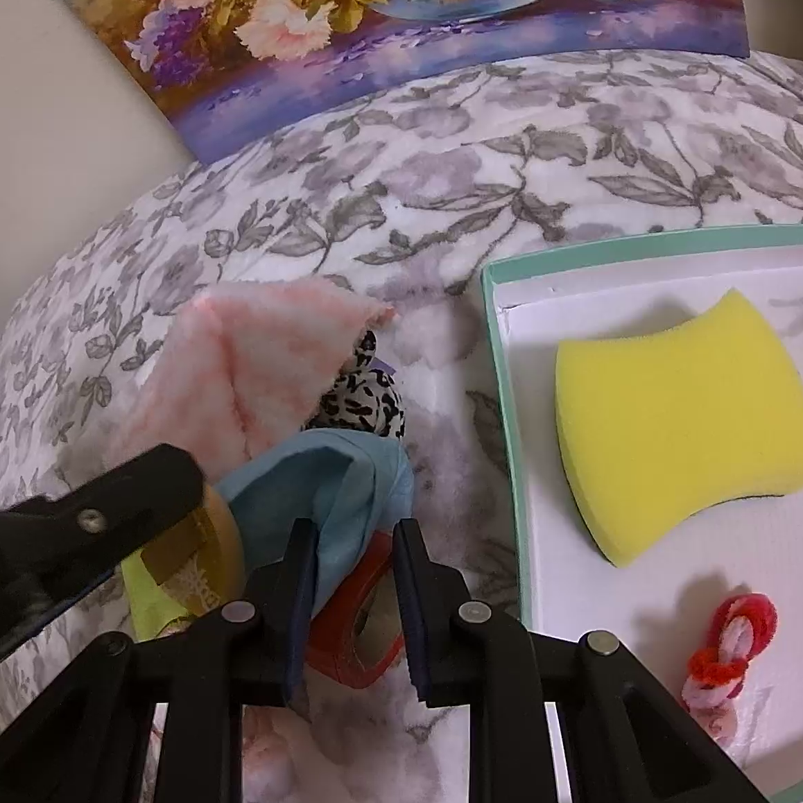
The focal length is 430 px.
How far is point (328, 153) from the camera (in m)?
0.28
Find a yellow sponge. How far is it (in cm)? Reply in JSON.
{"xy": [691, 417], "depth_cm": 10.2}
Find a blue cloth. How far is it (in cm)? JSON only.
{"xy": [344, 480], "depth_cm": 11.1}
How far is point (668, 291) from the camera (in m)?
0.14
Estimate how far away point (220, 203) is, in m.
0.32
